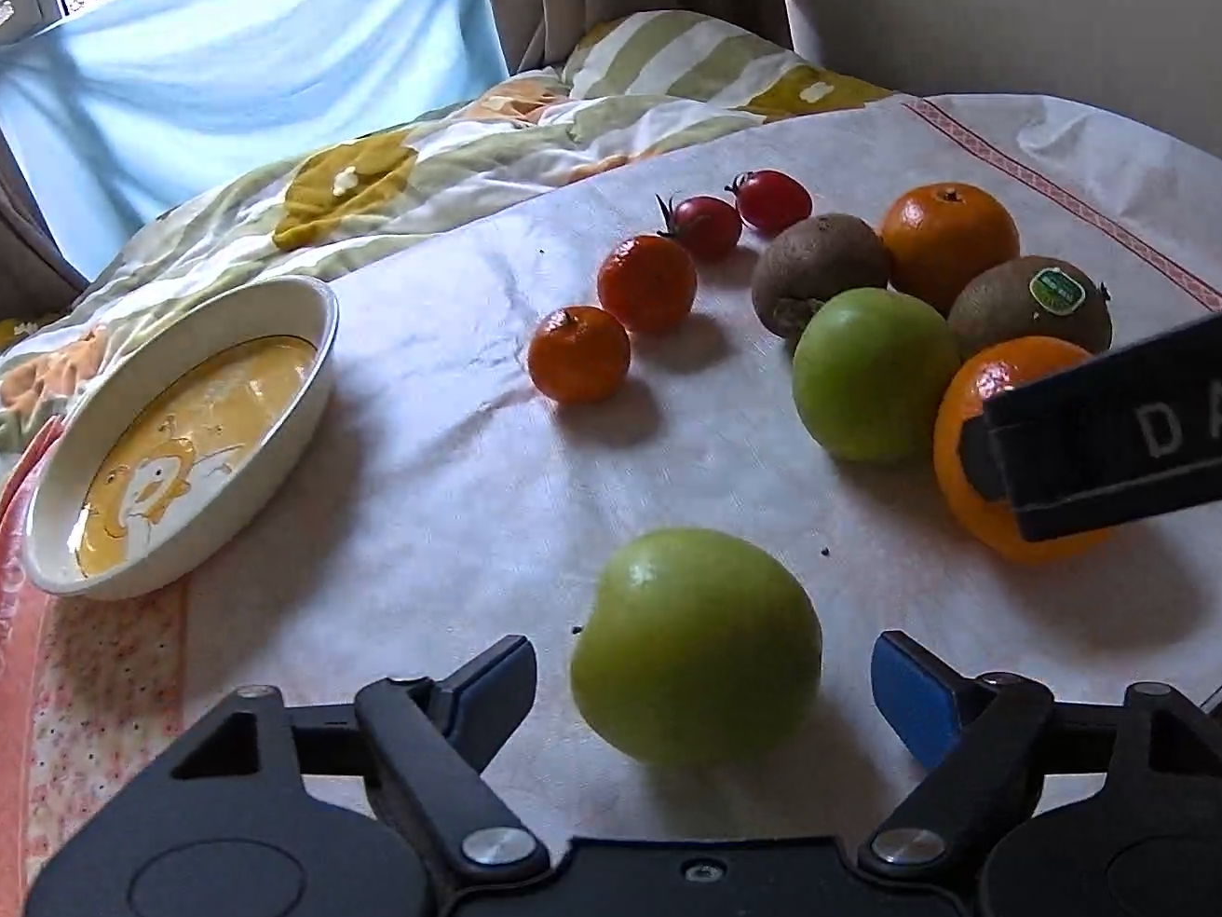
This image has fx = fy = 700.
The green apple at x=696, y=660 sits 12.1 centimeters from the camera.
In reality, the green apple at x=696, y=660 is 4.7 centimeters wide.
Going straight from the bowl at x=189, y=437 to the plain kiwi at x=825, y=256 covers 30.3 centimeters.
